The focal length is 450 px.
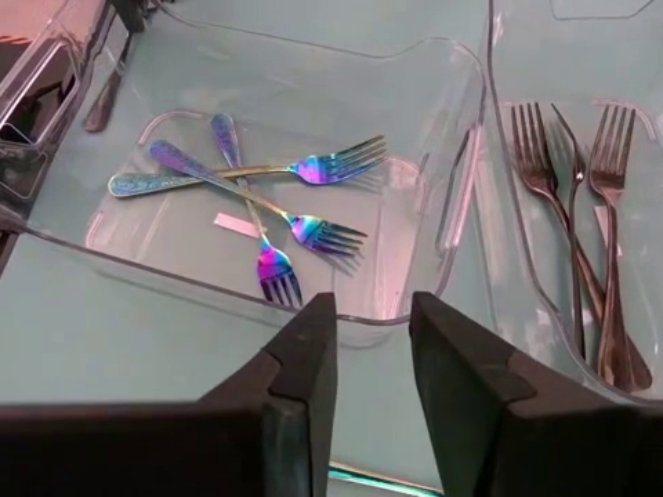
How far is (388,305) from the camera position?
302 millimetres

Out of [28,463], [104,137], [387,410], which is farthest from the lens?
[104,137]

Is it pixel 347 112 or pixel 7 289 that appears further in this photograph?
pixel 347 112

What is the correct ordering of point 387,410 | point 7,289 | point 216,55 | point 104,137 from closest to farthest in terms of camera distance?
point 387,410 → point 7,289 → point 104,137 → point 216,55

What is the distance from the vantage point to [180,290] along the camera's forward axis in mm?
308

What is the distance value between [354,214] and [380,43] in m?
0.17

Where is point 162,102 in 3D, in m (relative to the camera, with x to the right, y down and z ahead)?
(-0.142, -0.123, 0.376)

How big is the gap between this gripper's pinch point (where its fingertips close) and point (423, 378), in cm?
2.0

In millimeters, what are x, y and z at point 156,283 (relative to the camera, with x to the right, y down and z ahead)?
(-121, 24, 310)

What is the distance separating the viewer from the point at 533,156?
342 millimetres

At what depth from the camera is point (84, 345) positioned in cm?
29.3

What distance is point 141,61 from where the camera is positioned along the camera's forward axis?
1.300ft

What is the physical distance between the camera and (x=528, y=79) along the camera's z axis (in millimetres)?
378

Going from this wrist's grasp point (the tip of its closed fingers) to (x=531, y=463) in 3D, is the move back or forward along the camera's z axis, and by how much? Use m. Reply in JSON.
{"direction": "back", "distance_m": 0.055}

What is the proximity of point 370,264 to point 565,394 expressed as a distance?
0.824 ft

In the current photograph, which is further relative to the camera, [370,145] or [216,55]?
[216,55]

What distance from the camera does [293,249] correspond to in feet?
1.04

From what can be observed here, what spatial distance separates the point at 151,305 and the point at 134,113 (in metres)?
0.17

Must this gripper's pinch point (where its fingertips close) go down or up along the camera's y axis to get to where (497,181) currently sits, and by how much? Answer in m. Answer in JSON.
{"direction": "up", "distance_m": 0.069}

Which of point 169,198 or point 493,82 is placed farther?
point 493,82

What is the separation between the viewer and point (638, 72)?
14.92 inches

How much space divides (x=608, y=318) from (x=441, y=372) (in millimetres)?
259

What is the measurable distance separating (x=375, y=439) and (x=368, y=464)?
0.047ft

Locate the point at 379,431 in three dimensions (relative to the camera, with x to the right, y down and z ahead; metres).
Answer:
(0.029, 0.110, 0.270)

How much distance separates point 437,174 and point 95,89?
11.71 inches

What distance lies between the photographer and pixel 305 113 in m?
0.37

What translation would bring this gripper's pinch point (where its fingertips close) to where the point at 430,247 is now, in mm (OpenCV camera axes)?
(60, -19, 209)
